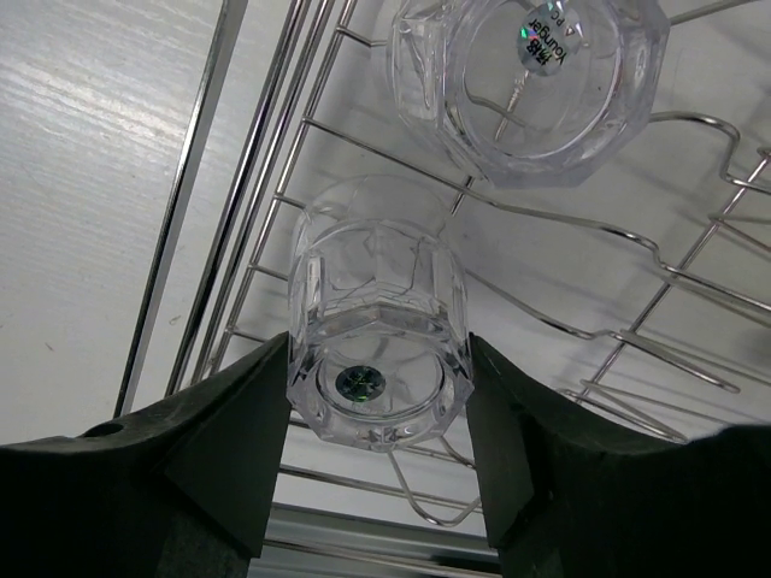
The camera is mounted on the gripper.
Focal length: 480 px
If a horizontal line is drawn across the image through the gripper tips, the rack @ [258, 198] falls above it.
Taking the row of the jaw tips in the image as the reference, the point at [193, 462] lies below it.
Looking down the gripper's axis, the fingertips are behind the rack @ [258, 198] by 71mm.
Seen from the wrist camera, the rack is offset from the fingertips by 52mm left.
